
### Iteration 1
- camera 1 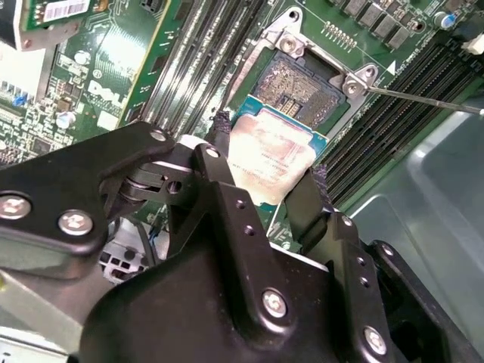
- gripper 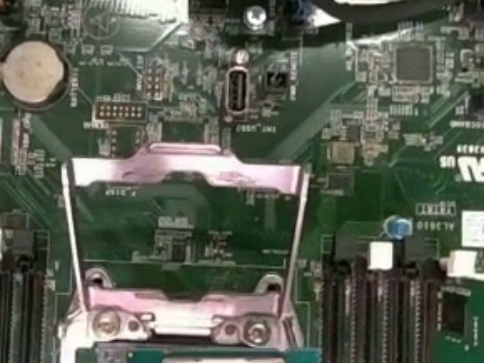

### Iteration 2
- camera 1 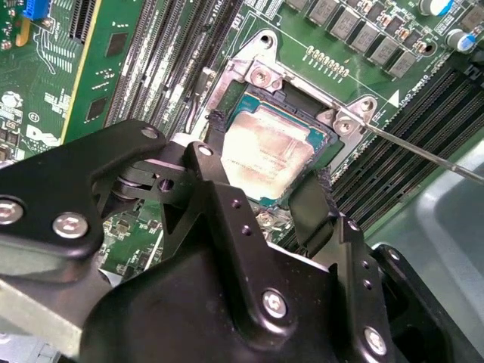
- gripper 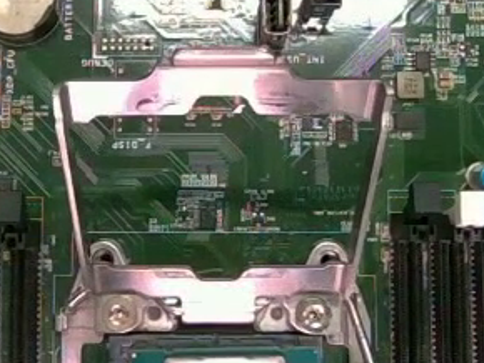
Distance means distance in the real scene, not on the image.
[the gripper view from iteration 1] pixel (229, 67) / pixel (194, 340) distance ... 88 millimetres

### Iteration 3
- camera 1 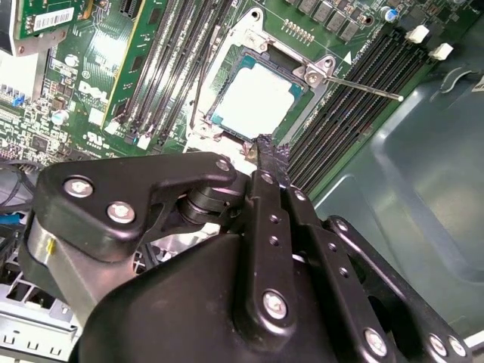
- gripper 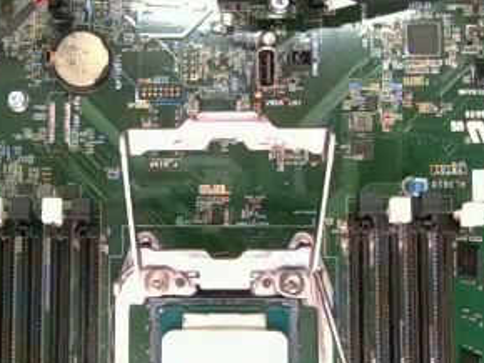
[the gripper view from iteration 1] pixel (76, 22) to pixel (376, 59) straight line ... 99 millimetres
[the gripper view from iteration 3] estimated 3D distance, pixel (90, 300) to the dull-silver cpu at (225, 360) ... 51 millimetres
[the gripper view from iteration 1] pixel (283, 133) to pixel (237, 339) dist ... 66 millimetres
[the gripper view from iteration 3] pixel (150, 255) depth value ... 232 millimetres
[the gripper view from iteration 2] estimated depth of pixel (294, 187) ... 169 millimetres
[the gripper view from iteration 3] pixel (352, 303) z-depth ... 234 millimetres
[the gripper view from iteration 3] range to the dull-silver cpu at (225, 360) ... 225 millimetres
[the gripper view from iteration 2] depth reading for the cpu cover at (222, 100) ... 170 millimetres
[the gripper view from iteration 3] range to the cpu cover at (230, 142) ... 237 millimetres
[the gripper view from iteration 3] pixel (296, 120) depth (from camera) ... 240 millimetres
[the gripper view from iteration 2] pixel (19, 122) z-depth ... 165 millimetres
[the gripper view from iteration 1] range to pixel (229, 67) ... 216 millimetres
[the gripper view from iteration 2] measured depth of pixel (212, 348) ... 159 millimetres
